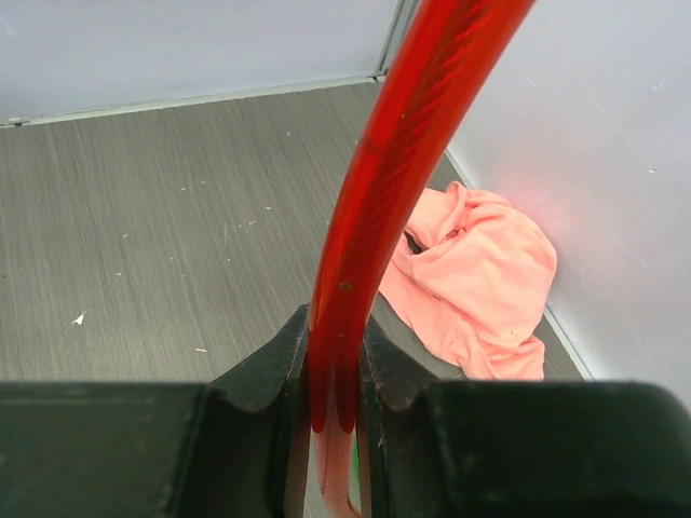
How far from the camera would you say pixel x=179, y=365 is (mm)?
Pixel x=179, y=365 is at a depth of 497 mm.
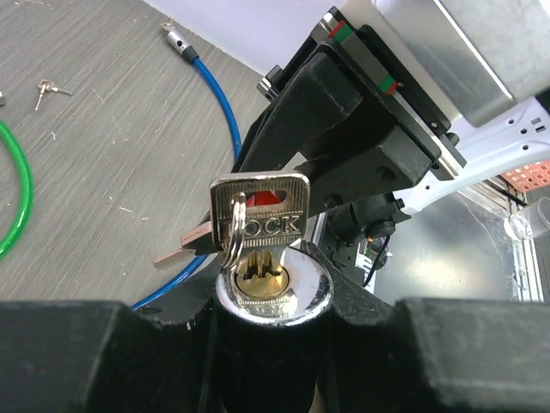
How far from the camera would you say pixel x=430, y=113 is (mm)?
Pixel x=430, y=113 is at a depth of 127 mm.
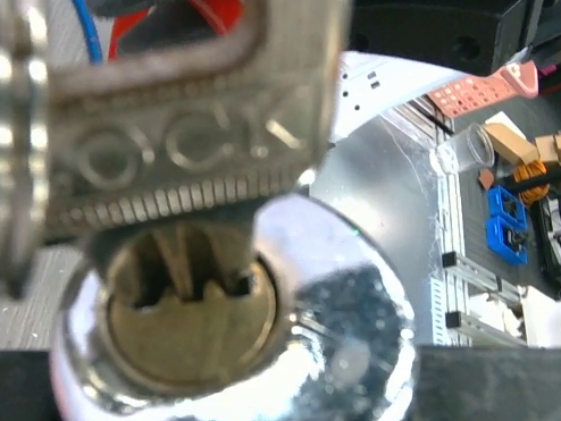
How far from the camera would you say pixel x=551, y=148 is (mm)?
Pixel x=551, y=148 is at a depth of 3670 mm.
